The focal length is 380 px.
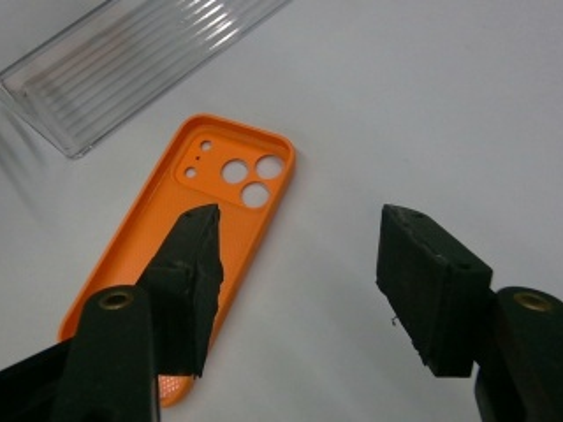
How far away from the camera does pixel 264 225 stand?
8.02 inches

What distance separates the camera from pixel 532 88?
0.747ft

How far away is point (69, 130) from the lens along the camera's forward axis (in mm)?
254

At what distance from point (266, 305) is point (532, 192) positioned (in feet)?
0.488

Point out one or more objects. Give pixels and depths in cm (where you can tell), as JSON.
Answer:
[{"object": "orange phone case", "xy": [241, 229], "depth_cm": 21.0}, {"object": "empty clear plastic tray", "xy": [113, 60]}]

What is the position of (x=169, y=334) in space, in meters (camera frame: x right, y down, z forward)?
(-0.022, 0.024, 0.074)

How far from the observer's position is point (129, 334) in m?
0.061

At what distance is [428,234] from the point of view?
0.077 meters

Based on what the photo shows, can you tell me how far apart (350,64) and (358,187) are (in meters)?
0.091

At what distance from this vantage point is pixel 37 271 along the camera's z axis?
0.705 ft

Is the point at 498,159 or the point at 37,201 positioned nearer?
the point at 498,159

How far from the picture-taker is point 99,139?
24.9 centimetres

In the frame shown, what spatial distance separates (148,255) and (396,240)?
6.36 inches

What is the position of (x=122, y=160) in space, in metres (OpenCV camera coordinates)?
(-0.102, -0.032, 0.241)

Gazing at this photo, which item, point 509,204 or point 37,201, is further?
point 37,201

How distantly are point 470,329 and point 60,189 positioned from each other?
0.245 metres

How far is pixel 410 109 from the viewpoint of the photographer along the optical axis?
23.1 cm

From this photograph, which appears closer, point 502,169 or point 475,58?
point 502,169
